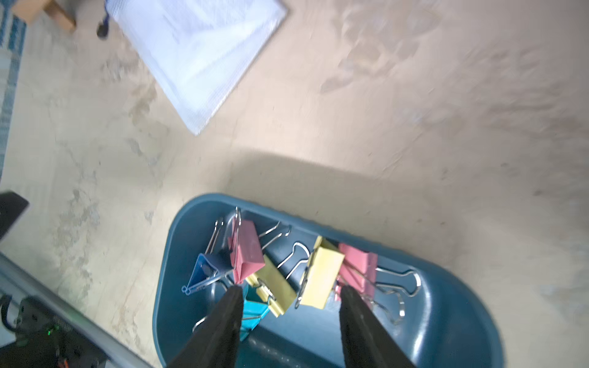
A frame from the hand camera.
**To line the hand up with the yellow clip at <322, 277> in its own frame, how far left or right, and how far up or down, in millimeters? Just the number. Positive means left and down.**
[-26, 62]

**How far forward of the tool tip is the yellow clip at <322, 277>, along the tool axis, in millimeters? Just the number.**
65

